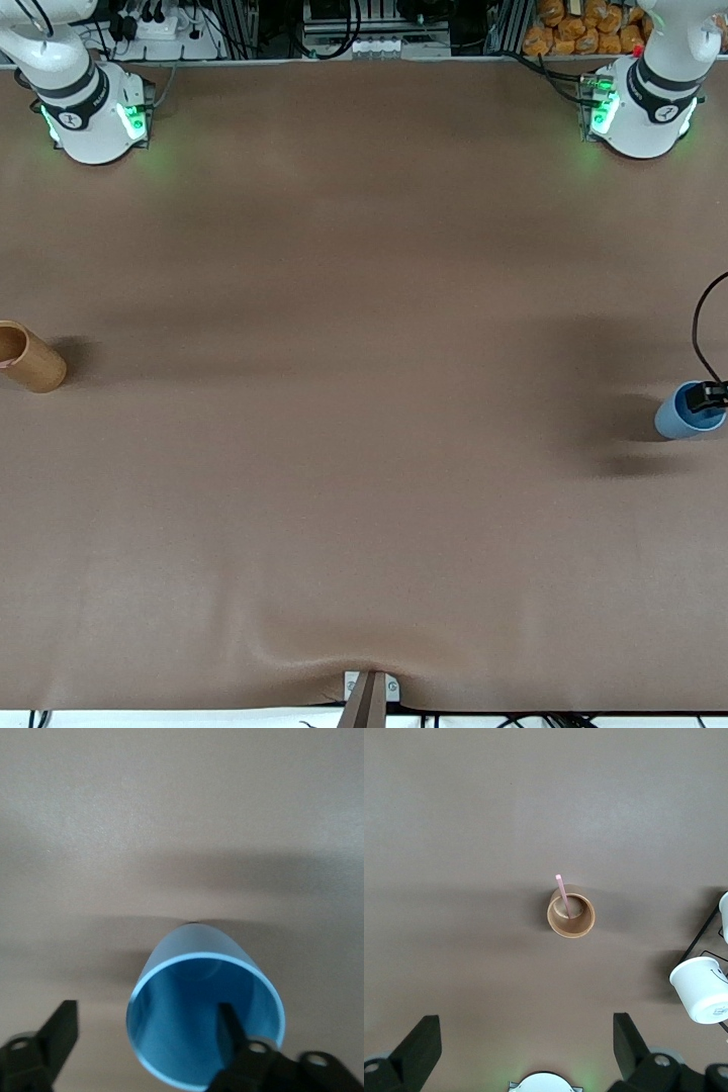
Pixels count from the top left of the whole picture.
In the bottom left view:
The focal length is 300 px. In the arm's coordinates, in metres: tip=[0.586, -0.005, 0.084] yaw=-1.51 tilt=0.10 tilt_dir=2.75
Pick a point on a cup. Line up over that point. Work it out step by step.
Cup: at (205, 986)
Going straight down, the gripper lands at: (147, 1024)
Error right in the image ≈ 0.039 m
Error up in the image ≈ -0.013 m (as if seen from straight overhead; perspective puts the point's pixel above the landing spot)
Image right, in the arm's axes = (cos(yaw), sin(yaw)) = (cos(-1.51), sin(-1.51)) = (0.061, -0.998)
Image up, in the arm's axes = (-sin(yaw), cos(yaw)) = (0.998, 0.061)
Move = error right × image right + error up × image up = 0.039 × (0.061, -0.998) + (-0.013) × (0.998, 0.061) = (-0.011, -0.040) m
Goal = tip + move = (0.586, -0.005) + (-0.011, -0.040) = (0.575, -0.045) m
Length of the move = √((-0.011)² + (-0.040)²) = 0.041 m
Already lined up (within 0.02 m)? 0.041 ≥ 0.02, so no
